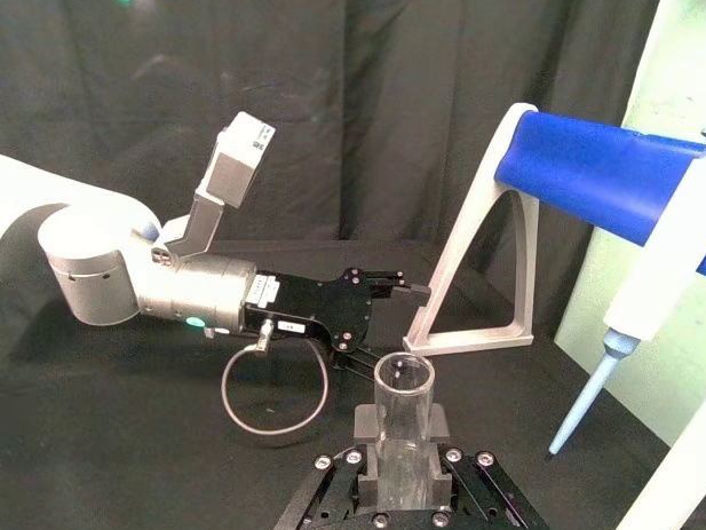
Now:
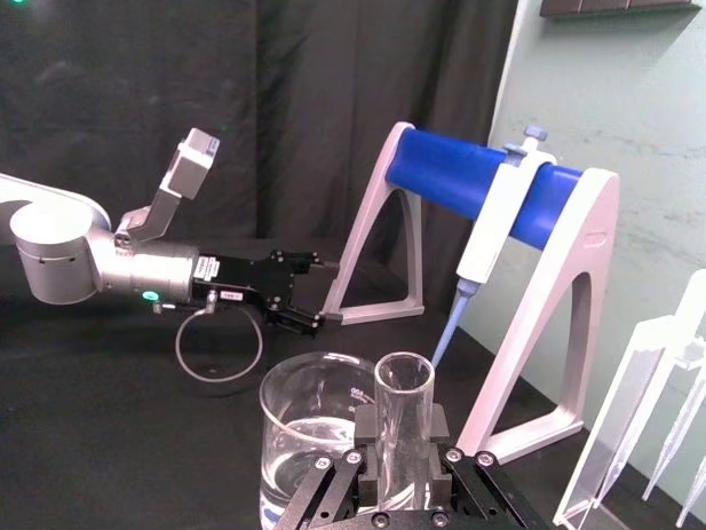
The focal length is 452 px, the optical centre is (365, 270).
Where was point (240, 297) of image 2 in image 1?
[302, 329]
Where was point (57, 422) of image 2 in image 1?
[87, 468]
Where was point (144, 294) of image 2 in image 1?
[188, 320]
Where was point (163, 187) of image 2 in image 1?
[200, 191]
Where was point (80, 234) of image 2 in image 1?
[114, 246]
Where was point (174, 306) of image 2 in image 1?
[228, 331]
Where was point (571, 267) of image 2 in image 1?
out of view
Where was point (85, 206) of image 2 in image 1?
[128, 211]
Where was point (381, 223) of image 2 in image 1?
[481, 225]
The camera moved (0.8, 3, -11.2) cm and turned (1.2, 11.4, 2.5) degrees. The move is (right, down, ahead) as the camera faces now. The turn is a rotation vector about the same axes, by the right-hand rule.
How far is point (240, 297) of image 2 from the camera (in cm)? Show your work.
Match in image 1: (302, 329)
Lens distortion: small
Without the rotation = (302, 329) rotated by (-1.2, -11.4, -2.5) degrees = (209, 347)
Parallax in y = 347 - 297 = 50 px
Pixels from centre = 347 - 270 = 77 px
Depth = (focal length * move down - pixels from centre * move ahead) / parallax = (452 * 3 - 77 * (-11.2)) / 50 = (1356 - (-862.4)) / 50 = 2218.4 / 50 = 44.4 cm
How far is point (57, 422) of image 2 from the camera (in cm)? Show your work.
Match in image 1: (87, 468)
Lens distortion: small
Without the rotation = (87, 468) rotated by (-1.2, -11.4, -2.5) degrees = (-49, 529)
Parallax in y = 529 - 422 = 107 px
Pixels from centre = 529 - 270 = 259 px
Depth = (focal length * move down - pixels from centre * move ahead) / parallax = (452 * 3 - 259 * (-11.2)) / 107 = (1356 - (-2900.8)) / 107 = 4256.8 / 107 = 39.8 cm
